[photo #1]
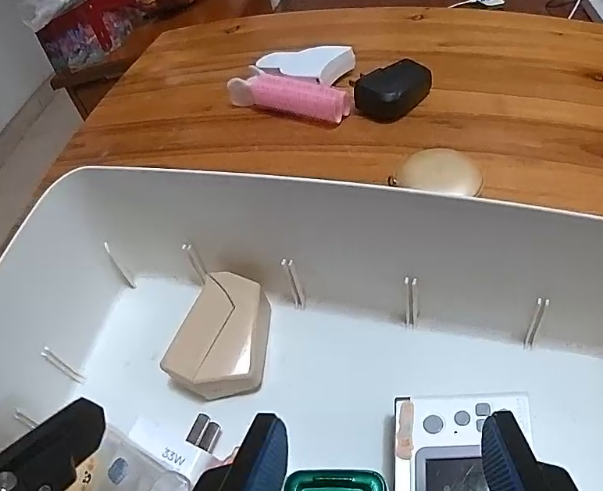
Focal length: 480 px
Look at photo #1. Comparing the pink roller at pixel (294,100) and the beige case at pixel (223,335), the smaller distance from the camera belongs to the beige case.
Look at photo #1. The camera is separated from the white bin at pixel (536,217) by 0.16 m.
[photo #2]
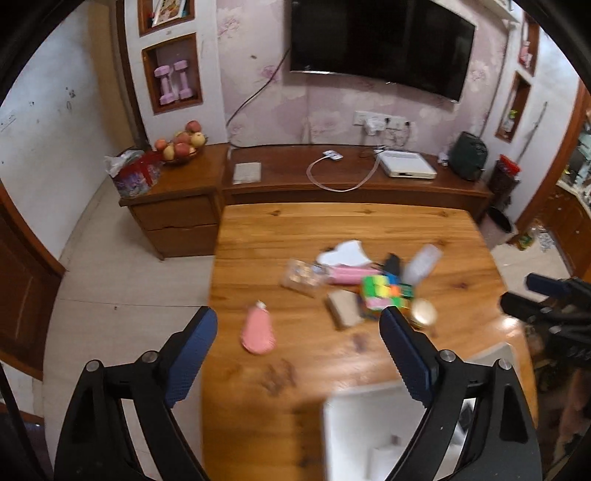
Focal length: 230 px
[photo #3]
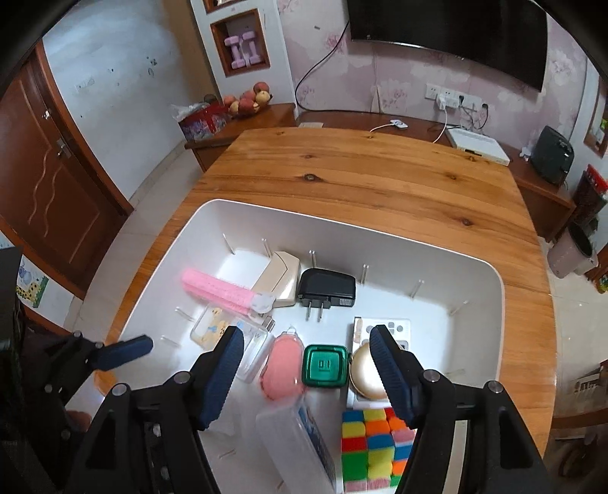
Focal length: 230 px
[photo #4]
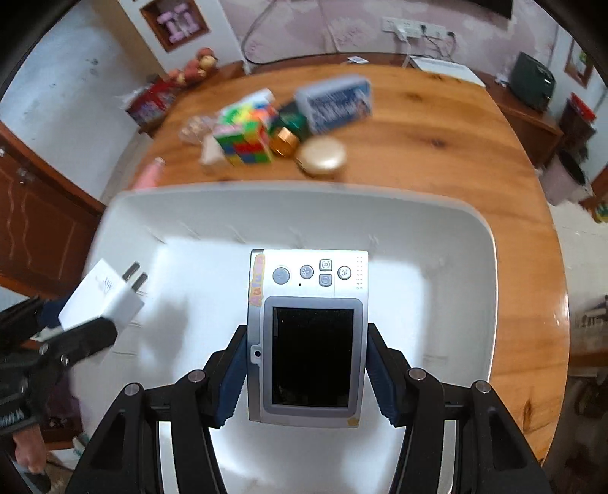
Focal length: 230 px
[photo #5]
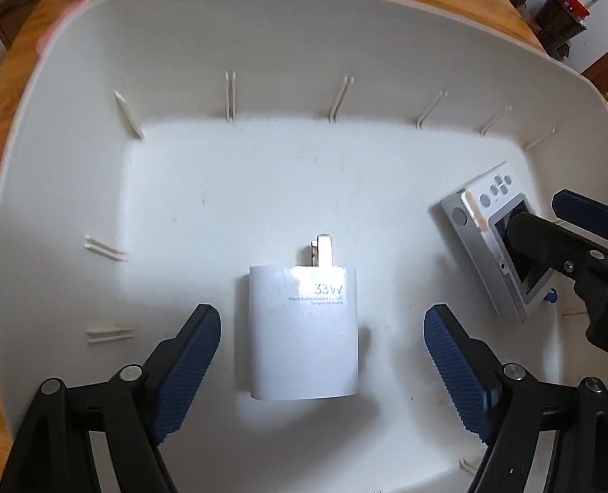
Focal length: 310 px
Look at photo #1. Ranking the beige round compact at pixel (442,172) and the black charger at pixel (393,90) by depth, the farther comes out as the black charger.
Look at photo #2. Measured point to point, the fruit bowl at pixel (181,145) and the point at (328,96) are 0.79 m apart.
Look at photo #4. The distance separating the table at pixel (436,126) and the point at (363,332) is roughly 0.29 m.
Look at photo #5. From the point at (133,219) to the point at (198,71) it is 0.08 m.
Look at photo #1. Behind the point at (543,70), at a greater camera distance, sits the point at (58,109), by 1.69 m.
